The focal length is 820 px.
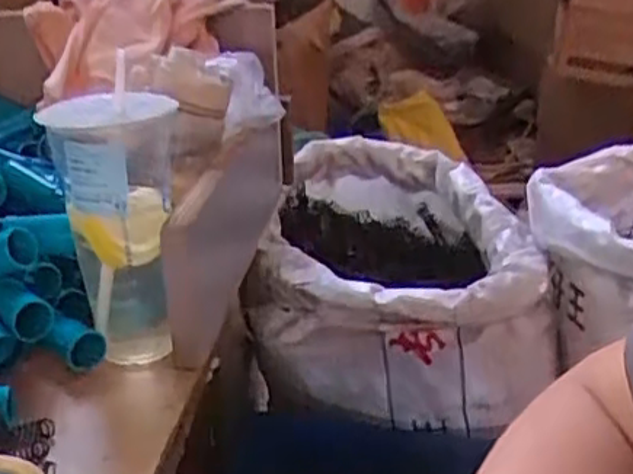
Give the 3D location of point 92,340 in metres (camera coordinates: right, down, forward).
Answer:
(-0.159, 0.074, 0.572)

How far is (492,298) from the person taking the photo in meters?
0.74

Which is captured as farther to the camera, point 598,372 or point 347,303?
point 347,303

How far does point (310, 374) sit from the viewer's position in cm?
78.8

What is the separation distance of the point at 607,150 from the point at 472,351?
0.44 metres

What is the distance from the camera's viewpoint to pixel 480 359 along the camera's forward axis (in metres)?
0.76

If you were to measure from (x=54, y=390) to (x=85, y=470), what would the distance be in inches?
3.63

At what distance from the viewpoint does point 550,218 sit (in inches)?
31.51

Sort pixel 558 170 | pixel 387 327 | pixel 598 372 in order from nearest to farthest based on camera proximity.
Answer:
pixel 598 372 < pixel 387 327 < pixel 558 170

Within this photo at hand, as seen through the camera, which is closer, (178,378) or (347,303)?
(178,378)

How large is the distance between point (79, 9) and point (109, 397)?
0.45 meters

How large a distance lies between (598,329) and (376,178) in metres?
0.46

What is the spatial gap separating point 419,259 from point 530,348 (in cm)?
38.6

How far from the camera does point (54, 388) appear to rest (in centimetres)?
55.2

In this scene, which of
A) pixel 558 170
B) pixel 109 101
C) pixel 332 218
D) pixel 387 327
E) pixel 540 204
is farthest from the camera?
pixel 332 218

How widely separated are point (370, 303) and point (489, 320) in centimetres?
10.9

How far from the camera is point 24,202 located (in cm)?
67.9

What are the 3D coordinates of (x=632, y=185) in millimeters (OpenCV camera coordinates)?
(403, -66, 1058)

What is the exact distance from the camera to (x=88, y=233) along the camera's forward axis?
53.5 cm

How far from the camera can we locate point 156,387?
570mm

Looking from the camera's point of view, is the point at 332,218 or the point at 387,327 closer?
the point at 387,327

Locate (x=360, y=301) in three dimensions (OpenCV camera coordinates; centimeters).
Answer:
(3.9, 5.9, 74.1)

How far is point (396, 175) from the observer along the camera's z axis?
115.7 cm
